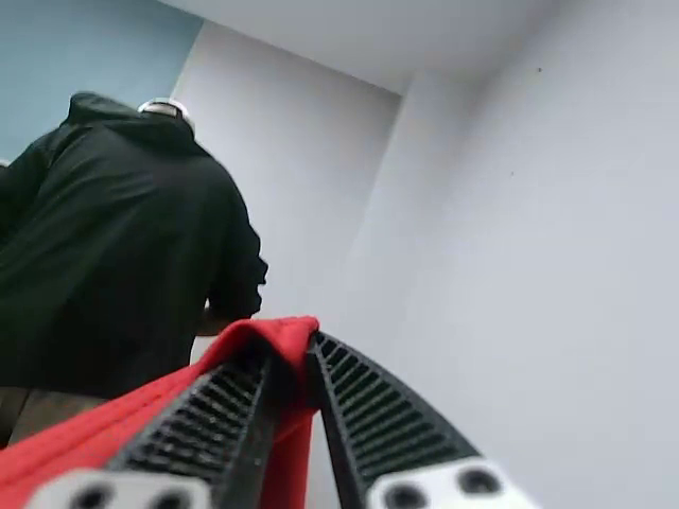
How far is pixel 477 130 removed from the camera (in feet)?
4.080

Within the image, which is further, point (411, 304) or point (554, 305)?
point (411, 304)

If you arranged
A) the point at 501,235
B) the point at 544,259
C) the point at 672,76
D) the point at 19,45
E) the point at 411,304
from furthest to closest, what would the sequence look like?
the point at 19,45, the point at 411,304, the point at 501,235, the point at 544,259, the point at 672,76

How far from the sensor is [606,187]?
69.8 centimetres

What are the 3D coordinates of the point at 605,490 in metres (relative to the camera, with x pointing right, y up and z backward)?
(0.290, -0.259, -0.514)

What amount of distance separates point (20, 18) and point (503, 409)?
66.50 inches

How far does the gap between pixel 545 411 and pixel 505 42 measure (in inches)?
39.22

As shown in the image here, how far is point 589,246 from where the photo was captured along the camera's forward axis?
27.07 inches

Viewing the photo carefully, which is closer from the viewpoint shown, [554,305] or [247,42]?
[554,305]

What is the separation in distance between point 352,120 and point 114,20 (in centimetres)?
79.8

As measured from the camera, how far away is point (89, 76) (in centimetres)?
146.1

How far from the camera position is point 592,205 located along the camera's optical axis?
71.3cm

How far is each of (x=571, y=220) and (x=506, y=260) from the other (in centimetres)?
15.9

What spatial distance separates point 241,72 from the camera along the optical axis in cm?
153.6

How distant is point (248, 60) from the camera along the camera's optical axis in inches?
60.89

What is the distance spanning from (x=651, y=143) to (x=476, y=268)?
0.406 meters

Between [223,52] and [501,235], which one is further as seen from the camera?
[223,52]

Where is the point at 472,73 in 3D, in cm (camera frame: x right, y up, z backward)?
(40.4, 50.9, -140.4)

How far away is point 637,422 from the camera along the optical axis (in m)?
0.508

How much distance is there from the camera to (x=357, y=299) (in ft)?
4.310

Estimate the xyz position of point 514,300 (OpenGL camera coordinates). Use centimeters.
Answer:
(30.4, -8.8, -81.4)

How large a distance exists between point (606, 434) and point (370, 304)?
802mm

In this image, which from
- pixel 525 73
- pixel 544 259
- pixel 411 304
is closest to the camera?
pixel 544 259
